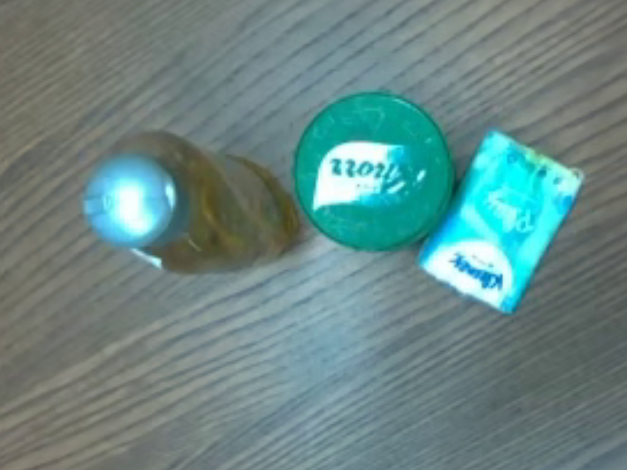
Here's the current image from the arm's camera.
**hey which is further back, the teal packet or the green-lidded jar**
the teal packet

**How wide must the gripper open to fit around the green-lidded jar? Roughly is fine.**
roughly 63 mm

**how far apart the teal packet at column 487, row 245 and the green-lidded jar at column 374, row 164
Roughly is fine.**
roughly 84 mm

